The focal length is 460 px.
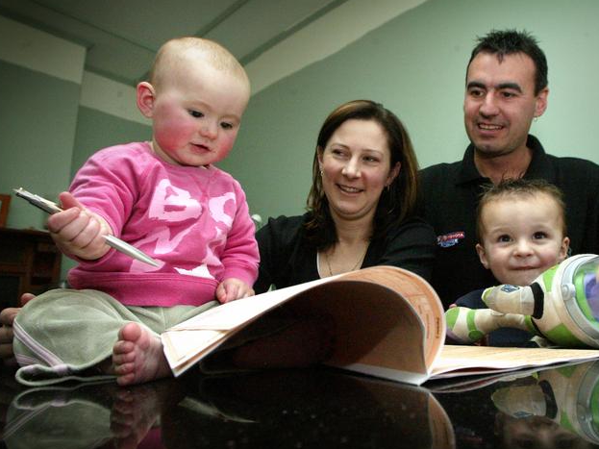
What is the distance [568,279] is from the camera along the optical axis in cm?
74

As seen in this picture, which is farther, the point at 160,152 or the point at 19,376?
the point at 160,152

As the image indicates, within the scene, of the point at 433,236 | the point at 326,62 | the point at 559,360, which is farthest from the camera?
the point at 326,62

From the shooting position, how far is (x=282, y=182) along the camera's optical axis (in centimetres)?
326

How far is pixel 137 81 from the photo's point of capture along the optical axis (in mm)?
4252

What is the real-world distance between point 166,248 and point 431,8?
87.3 inches

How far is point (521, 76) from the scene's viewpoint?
1.55 meters

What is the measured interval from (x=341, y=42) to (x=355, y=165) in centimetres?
193

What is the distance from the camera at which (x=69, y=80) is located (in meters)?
3.78

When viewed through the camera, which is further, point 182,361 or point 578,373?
point 578,373

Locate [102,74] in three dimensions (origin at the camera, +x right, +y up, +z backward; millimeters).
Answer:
(-1762, 1341, -4119)

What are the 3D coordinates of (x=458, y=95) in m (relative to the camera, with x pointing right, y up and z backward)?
(0.76, 0.62, -2.22)

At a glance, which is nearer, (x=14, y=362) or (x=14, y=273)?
(x=14, y=362)

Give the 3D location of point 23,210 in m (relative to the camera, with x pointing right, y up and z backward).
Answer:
(-2.18, 0.11, -3.64)

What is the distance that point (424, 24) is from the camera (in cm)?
240

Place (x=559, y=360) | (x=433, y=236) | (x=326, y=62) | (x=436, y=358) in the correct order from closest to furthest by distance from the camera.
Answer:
(x=436, y=358) < (x=559, y=360) < (x=433, y=236) < (x=326, y=62)

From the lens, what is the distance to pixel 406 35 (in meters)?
2.49

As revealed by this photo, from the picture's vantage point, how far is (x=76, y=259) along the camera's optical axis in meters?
0.58

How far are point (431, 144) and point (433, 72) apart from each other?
1.24 ft

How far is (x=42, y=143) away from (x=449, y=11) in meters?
3.13

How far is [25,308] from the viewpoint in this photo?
22.0 inches

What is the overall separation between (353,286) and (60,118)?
12.9ft

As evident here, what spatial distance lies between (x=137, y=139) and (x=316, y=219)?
3.51 metres
